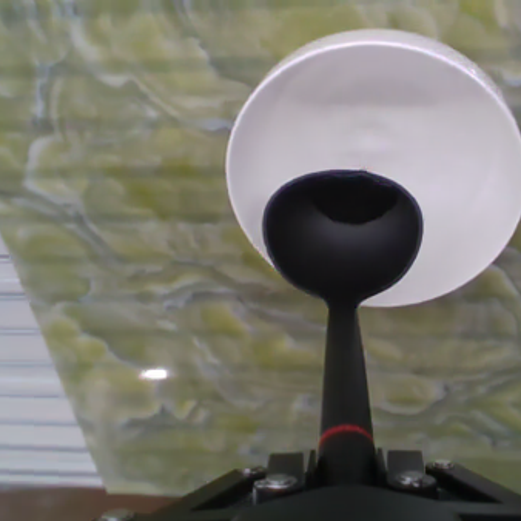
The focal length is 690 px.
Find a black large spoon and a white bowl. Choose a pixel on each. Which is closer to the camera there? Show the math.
Black large spoon: pixel (342, 221), depth ~ 32.0 cm
White bowl: pixel (373, 102), depth ~ 46.5 cm
Depths: 32.0 < 46.5
Answer: black large spoon
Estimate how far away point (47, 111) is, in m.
0.507
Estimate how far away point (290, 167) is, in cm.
47.6
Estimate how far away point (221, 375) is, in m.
0.645
